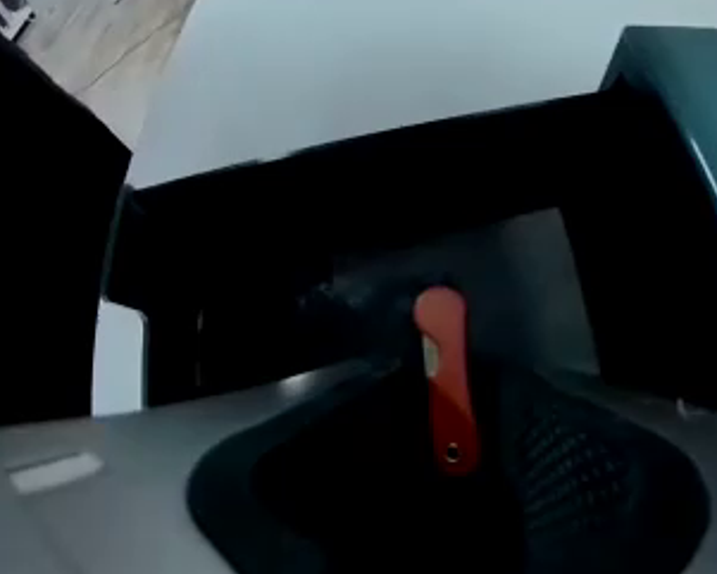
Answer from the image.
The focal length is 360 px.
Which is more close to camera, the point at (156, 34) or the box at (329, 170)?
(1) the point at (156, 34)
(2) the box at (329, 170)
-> 2
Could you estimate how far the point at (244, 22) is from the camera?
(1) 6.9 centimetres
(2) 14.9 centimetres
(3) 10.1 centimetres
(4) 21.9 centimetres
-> 4
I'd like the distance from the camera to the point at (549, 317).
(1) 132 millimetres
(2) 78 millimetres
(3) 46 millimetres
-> 1
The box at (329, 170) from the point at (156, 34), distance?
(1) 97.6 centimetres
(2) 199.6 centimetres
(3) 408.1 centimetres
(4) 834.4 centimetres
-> 2
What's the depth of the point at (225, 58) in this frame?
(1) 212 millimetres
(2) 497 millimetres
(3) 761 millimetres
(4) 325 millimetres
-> 1
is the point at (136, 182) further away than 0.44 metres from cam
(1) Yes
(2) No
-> 2
